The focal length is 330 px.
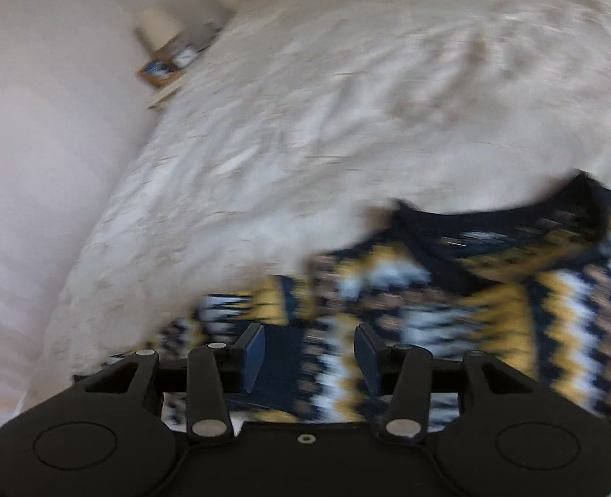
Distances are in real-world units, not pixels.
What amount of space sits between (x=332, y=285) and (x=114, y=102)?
5.177ft

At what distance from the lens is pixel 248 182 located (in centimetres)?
42.1

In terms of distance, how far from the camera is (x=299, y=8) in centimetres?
79.5

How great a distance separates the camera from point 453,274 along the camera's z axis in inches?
8.80

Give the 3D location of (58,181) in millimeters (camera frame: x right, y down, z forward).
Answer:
(-1015, -285, 1048)

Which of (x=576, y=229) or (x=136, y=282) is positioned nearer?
(x=576, y=229)

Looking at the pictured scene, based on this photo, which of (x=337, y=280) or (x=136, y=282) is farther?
(x=136, y=282)

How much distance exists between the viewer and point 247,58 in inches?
28.85

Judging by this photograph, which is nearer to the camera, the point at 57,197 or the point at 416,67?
the point at 416,67

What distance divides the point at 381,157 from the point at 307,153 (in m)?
0.101

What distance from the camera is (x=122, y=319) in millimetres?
414

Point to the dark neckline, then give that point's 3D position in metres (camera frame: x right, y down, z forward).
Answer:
[499,227], at (0.152, -0.018, 0.225)

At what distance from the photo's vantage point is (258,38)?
0.795m

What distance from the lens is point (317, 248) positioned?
306mm

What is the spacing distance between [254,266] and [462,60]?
1.213 ft

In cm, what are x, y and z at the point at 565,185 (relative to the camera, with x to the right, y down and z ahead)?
(21.2, -5.4, 20.3)

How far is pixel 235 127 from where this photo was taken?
533 millimetres

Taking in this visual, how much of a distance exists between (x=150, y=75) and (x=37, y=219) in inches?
36.22
